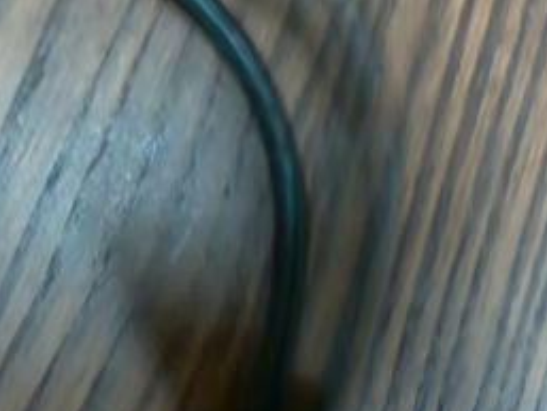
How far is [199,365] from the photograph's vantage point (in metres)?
0.099

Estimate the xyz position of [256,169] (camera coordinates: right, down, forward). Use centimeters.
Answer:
(-0.3, -0.5, 10.2)

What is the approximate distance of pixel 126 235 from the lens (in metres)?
0.100

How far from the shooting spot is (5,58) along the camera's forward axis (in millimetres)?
100

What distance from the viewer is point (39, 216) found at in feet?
0.324

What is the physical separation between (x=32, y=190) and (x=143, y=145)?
0.017 m

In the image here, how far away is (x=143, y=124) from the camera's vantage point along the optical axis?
0.101m

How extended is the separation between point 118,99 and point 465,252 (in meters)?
0.056

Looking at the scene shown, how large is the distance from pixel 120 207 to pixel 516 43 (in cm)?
6.5

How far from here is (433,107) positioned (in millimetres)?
104

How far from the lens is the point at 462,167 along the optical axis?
0.104 meters

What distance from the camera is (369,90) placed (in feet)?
0.340

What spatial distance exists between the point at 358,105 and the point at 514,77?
0.025 metres

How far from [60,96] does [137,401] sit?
4.5cm

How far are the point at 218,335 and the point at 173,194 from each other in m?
0.021

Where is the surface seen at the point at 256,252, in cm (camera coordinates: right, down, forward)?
(-0.2, 0.7, 10.1)

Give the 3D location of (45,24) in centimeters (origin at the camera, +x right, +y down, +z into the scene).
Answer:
(-3.3, -2.6, 10.1)

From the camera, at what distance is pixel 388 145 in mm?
103
